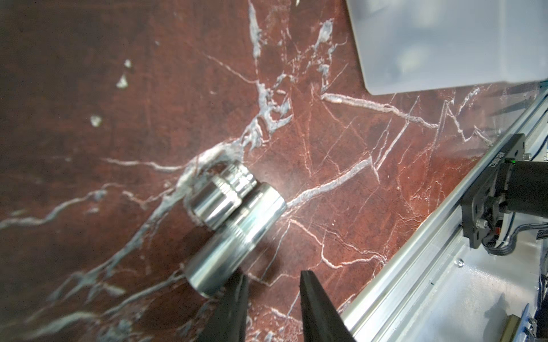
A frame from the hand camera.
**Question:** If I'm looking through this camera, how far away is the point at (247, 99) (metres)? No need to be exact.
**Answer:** 0.09 metres

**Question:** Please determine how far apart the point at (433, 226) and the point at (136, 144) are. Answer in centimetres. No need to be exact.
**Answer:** 26 centimetres

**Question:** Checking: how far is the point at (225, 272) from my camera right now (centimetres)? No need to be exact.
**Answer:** 8 centimetres

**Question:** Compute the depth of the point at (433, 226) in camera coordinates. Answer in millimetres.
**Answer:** 195 millimetres

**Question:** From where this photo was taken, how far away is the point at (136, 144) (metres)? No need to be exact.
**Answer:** 0.07 metres

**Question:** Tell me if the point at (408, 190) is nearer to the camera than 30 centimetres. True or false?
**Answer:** True

